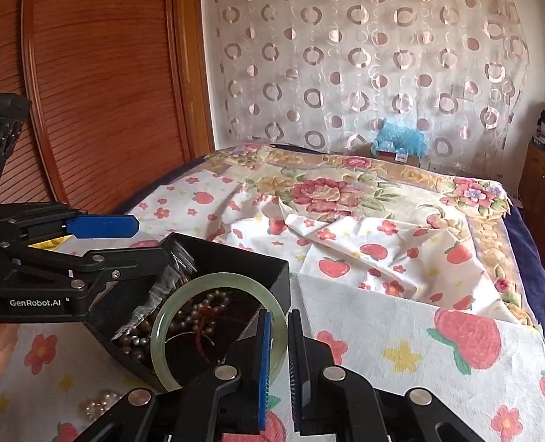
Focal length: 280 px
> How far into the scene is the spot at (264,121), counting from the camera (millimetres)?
2103 millimetres
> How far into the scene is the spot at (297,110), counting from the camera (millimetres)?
1959 millimetres
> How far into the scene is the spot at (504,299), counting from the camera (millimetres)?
508 millimetres
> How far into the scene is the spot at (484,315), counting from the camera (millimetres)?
376 millimetres
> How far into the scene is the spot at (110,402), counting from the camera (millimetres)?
161 millimetres
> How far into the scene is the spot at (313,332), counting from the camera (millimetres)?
219 millimetres
